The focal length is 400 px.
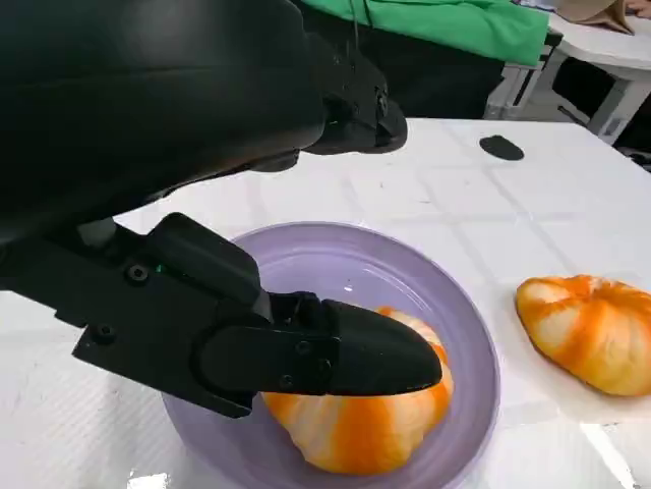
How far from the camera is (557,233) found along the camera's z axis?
39.9cm

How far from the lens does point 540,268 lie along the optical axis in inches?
13.98

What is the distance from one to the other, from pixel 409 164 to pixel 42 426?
15.58 inches

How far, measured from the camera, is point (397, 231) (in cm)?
36.5

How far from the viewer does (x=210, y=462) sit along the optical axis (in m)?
0.185

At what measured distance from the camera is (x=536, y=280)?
0.307m

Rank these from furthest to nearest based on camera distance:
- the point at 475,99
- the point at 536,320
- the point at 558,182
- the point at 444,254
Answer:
the point at 475,99 > the point at 558,182 > the point at 444,254 > the point at 536,320

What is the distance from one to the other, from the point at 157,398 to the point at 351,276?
0.151 metres

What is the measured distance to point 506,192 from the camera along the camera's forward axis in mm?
444

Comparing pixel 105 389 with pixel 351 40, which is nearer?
pixel 105 389

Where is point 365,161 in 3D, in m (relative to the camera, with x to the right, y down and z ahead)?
(0.039, -0.095, 0.450)

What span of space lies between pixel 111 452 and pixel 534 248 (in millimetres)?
366

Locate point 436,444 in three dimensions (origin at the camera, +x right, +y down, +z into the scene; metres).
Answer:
(0.057, 0.107, 0.214)

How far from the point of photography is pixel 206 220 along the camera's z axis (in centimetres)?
34.3

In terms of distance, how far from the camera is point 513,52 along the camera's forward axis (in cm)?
65.8

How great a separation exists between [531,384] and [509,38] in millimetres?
597

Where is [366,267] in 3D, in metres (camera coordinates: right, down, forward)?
(0.027, 0.016, 0.305)

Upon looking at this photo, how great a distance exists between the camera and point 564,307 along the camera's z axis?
0.912ft

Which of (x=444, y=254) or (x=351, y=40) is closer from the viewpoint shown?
(x=444, y=254)

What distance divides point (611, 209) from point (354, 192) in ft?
0.983

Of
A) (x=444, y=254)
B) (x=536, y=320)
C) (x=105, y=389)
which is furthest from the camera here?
(x=444, y=254)

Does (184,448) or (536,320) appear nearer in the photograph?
(184,448)

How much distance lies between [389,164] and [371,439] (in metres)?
0.335
